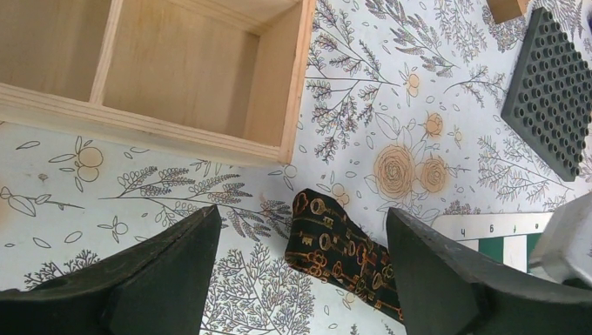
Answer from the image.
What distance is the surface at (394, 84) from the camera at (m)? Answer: It's about 0.271 m away.
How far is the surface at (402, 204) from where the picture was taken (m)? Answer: Roughly 0.271 m from the viewpoint.
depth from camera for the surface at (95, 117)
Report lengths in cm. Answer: The camera is 13.1 cm from the surface at (95, 117).
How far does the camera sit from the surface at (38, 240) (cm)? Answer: Close to 16.7 cm.
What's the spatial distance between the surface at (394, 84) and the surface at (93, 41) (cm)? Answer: ~19.2 cm
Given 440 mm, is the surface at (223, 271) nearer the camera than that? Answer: yep
